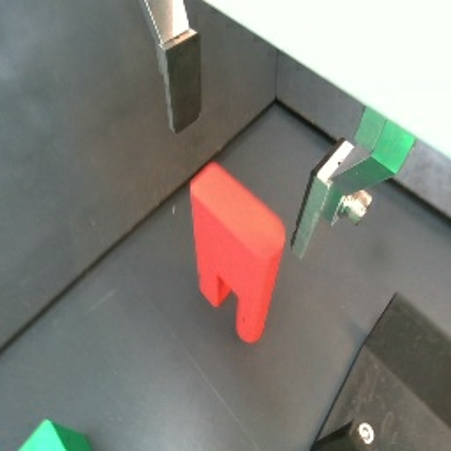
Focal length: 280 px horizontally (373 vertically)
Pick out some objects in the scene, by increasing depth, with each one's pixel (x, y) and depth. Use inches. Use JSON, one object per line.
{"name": "green block", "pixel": [393, 147], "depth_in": 3.4}
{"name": "red plastic block", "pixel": [240, 243], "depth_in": 6.2}

